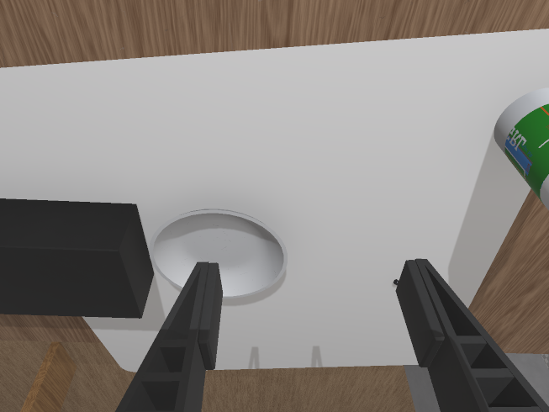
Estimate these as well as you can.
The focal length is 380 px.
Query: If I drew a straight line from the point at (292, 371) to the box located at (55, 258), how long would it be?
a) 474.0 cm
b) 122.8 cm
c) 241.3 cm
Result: c
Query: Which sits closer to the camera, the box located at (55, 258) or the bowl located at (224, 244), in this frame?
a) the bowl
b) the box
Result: b
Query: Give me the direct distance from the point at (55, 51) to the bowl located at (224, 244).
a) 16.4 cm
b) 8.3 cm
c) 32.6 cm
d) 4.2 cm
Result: a
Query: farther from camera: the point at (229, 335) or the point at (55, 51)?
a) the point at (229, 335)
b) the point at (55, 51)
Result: a
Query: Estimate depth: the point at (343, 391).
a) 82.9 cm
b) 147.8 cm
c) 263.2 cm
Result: c
